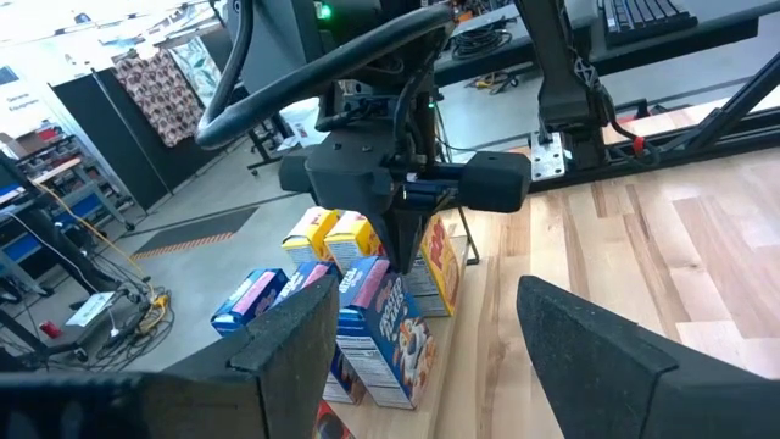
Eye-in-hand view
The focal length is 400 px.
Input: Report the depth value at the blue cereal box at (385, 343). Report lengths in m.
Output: 0.311 m.
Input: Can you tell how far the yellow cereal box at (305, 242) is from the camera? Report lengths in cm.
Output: 42.6 cm.
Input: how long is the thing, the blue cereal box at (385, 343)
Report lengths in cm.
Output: 13.3 cm.
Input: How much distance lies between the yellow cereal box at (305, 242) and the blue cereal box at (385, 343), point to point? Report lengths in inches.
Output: 6.4 in.
